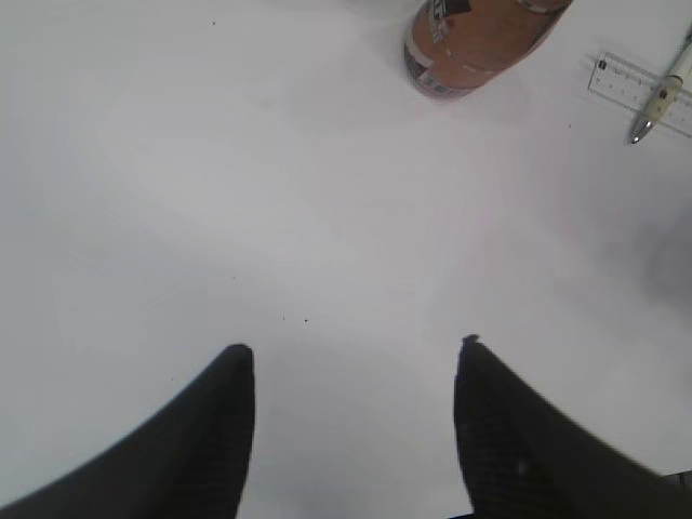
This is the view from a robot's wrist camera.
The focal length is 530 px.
Operator: What left/right and up/down correction puts the bottle dead ahead of the jaws?
Robot: right 5.3 centimetres, up 7.0 centimetres
Operator: What is the forward (approach-axis) distance from the jaw tips to the bottle?
Robot: 18.0 centimetres
Operator: How much should the hand move up or down, in its own frame, to line up with the pen?
Robot: up 3.4 centimetres
Operator: Determine the axial distance between the fingertips and the pen.
Robot: 26.9 centimetres
Operator: Looking at the image, is the pen situated on the gripper's left or right?
Robot: right
